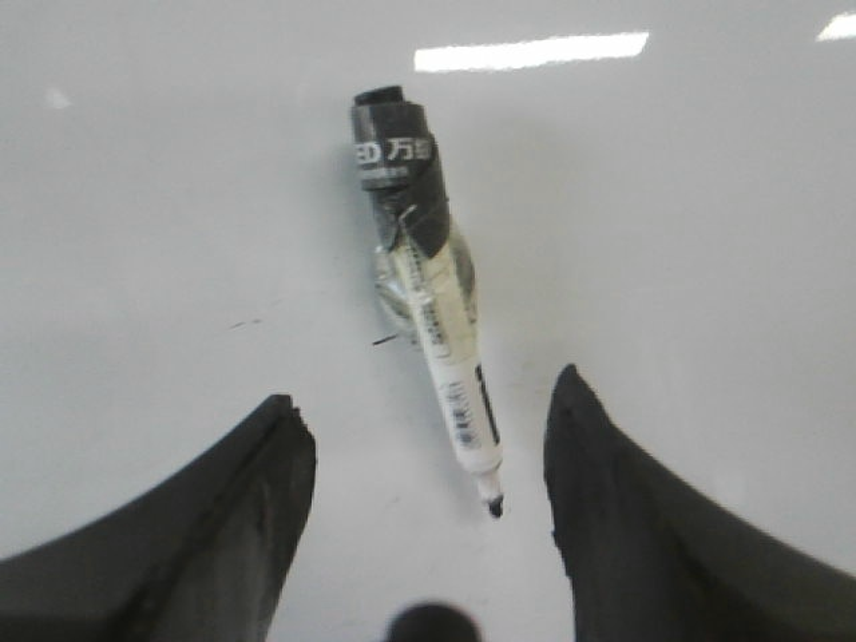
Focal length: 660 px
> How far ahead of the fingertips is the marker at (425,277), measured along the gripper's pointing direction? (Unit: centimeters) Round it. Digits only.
7
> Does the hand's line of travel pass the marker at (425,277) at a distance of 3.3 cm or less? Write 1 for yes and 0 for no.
1
